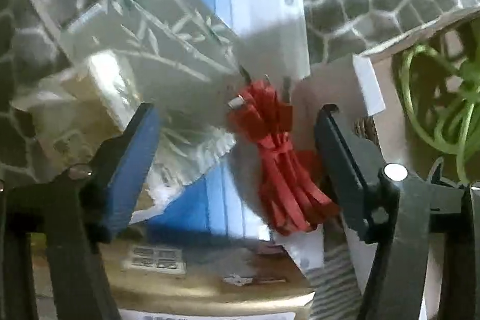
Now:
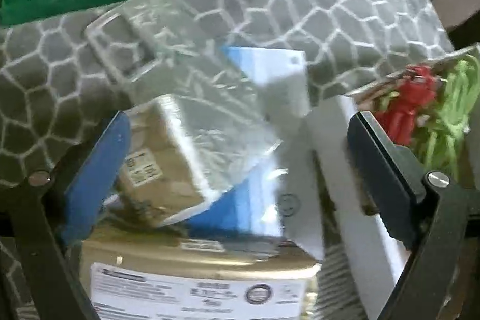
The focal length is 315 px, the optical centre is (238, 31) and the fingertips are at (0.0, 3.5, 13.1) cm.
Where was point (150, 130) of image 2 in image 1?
[82, 101]
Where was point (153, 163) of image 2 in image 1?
[86, 149]
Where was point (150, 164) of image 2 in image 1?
[83, 149]
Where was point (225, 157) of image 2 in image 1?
[190, 136]
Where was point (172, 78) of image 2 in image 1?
[120, 27]
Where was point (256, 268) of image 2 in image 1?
[225, 299]
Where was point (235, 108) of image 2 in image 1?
[204, 67]
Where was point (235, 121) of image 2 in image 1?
[203, 85]
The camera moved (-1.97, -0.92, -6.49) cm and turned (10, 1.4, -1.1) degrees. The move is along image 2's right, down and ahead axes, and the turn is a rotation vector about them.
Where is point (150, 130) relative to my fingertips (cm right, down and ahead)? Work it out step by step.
Same point in image 1: (82, 101)
Lens distortion: too large to triangulate
Estimated depth: about 18.1 cm
Right of the camera: about -5.4 cm
Down from the camera: about 6.1 cm
Offset = (right, down, depth) - fingertips = (-5.4, 6.1, 18.1) - (0.0, 3.5, 13.1) = (-5.4, 2.6, 5.0) cm
If I closed now, would that point be between the fingertips? no
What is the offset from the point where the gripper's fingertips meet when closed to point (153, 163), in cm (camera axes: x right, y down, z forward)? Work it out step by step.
Same point in image 1: (86, 149)
Lens distortion: too large to triangulate
Estimated depth: about 17.4 cm
Right of the camera: about -5.1 cm
Down from the camera: about 8.0 cm
Offset = (right, down, depth) - fingertips = (-5.1, 8.0, 17.4) - (0.0, 3.5, 13.1) = (-5.1, 4.5, 4.3) cm
If I closed now, would that point be between the fingertips? no
